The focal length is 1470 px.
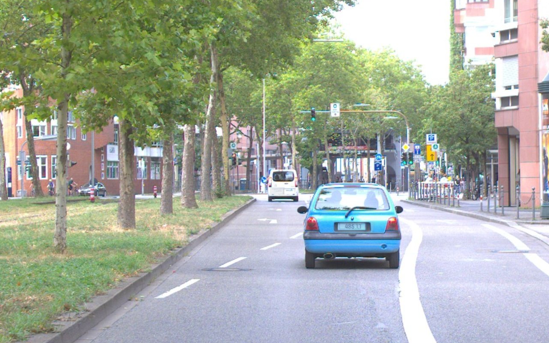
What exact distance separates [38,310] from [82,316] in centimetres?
50

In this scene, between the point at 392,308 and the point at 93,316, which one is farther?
the point at 392,308

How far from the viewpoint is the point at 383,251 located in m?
23.1

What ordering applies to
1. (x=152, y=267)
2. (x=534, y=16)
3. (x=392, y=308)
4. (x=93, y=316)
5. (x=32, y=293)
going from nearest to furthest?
(x=93, y=316) < (x=32, y=293) < (x=392, y=308) < (x=152, y=267) < (x=534, y=16)

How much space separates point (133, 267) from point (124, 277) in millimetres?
1443

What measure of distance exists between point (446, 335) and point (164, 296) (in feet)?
17.1

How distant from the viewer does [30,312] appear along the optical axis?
13606 millimetres

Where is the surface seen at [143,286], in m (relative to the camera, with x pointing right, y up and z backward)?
(-1.62, -1.41, -18.30)

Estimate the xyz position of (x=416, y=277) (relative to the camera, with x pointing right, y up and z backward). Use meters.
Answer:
(2.12, -1.56, -21.89)

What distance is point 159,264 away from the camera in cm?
2200

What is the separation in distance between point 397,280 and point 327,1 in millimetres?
47290

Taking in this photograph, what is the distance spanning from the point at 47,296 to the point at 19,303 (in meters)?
0.85

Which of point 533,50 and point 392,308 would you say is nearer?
point 392,308

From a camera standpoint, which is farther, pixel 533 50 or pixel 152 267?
pixel 533 50

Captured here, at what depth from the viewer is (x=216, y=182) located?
218 feet

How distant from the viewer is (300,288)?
1993 centimetres

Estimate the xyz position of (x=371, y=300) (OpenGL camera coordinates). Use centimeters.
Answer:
(118, -156, -1785)

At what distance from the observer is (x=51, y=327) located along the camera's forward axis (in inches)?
497

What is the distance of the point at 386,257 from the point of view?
23763 mm

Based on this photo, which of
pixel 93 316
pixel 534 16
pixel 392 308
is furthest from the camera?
pixel 534 16

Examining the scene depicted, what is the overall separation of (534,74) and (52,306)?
153 ft

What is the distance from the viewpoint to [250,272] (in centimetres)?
2290

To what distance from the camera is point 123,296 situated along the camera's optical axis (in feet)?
54.4
